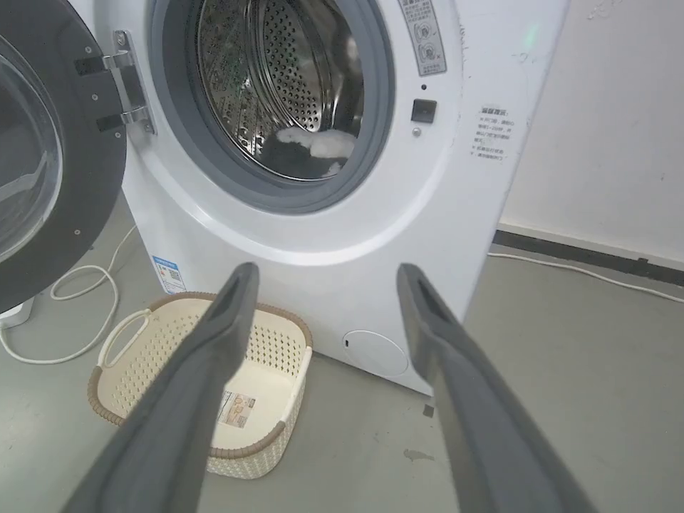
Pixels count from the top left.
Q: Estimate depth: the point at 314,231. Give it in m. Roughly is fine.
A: 0.51 metres
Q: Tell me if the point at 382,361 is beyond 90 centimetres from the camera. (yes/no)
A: no
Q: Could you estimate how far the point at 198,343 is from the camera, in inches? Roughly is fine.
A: 3 inches
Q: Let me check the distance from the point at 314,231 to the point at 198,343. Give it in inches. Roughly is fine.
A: 17 inches
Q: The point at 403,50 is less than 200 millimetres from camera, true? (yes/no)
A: no
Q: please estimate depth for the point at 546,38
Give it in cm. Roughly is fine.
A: 27 centimetres
